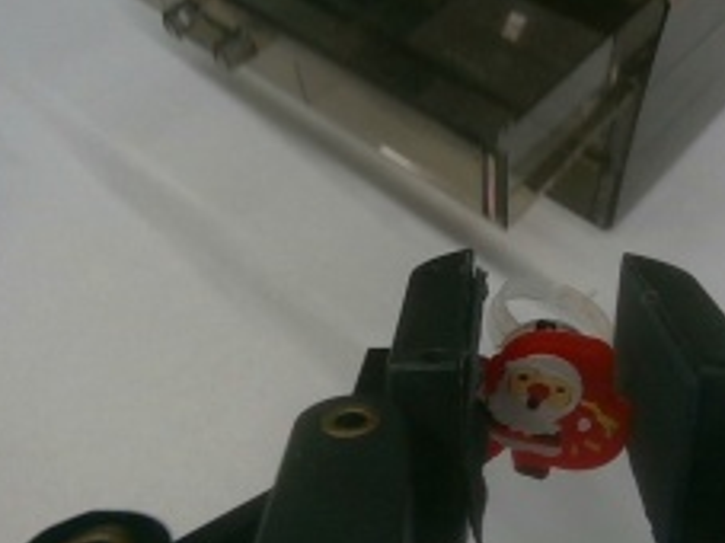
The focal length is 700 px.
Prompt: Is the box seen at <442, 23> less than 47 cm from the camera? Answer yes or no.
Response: Yes.

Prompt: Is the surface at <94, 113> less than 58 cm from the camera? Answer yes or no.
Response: Yes.

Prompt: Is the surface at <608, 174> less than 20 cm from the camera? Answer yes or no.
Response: No.

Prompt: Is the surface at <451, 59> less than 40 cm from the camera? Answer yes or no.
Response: Yes.

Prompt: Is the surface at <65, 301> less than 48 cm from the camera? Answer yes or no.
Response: Yes.

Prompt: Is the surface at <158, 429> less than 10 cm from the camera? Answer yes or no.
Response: No.

